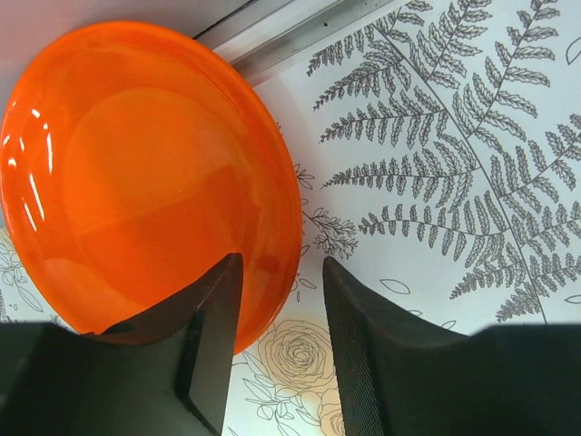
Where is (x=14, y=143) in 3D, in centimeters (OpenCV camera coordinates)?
(-12.8, -3.7, 16.7)

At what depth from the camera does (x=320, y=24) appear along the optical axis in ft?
0.429

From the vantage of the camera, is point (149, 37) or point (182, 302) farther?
point (149, 37)

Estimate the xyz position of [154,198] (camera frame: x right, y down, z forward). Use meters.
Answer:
(-0.058, -0.010, 0.161)

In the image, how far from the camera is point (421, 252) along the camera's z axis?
0.139 m

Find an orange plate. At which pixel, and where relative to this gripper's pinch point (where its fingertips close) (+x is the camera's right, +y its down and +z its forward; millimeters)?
(136, 163), offset (-64, -44, 9)

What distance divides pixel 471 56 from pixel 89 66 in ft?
0.481

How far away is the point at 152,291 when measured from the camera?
174 millimetres

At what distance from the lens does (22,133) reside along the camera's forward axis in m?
0.165

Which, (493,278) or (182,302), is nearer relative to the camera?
(182,302)

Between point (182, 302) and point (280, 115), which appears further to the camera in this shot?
point (280, 115)

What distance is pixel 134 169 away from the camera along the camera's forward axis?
0.160 meters

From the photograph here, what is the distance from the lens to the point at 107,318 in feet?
0.594

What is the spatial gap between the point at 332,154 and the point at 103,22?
105mm

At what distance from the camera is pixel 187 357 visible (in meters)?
0.069

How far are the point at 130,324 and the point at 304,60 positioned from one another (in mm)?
109

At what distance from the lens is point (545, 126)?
117 mm

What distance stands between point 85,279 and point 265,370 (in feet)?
0.339
